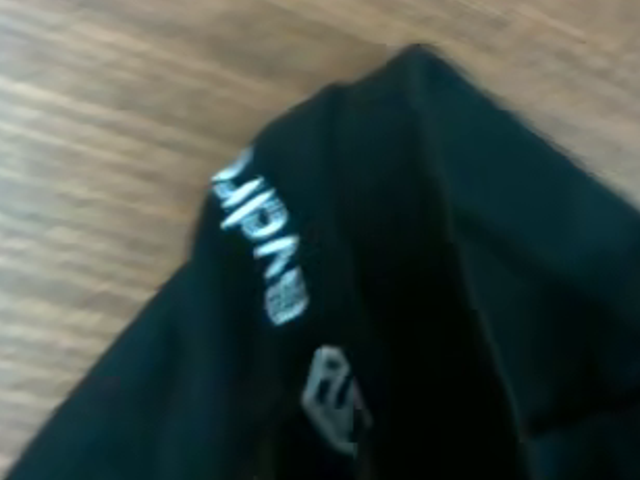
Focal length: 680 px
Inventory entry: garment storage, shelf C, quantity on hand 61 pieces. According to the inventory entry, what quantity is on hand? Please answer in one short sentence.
The quantity on hand is 61 pieces.
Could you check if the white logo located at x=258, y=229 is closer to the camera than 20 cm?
yes
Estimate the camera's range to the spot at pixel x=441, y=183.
approximately 13.2 cm
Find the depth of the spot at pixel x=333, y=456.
approximately 8.1 cm
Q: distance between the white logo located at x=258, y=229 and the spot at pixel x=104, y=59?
approximately 3.9 cm
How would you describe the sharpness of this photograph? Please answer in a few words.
Blurry and lacking fine detail.
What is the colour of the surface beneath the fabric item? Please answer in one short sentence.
The surface is light brown.
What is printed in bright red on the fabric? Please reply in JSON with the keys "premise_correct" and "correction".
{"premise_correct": false, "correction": "The markings on the fabric are white or pale grey, not bright red."}
